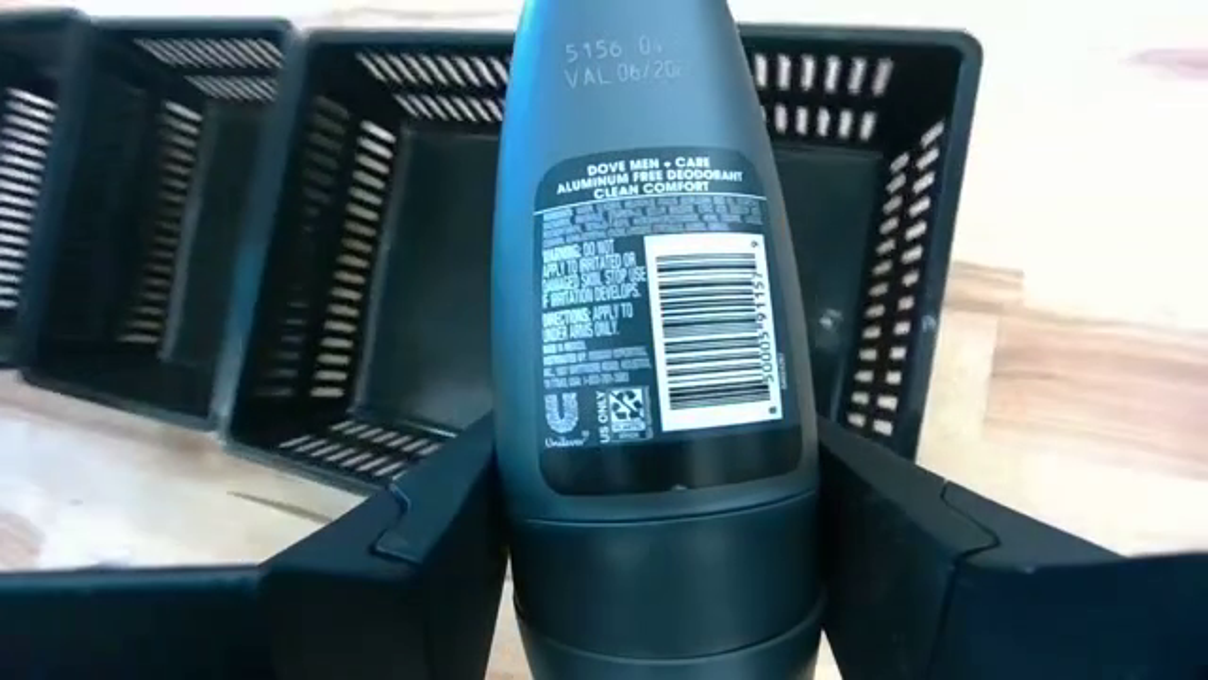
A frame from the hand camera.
From the image, the width of the bottle label is estimated at 0.030 m.
As far as I can tell, the bottle label is 0.074 m from the camera.
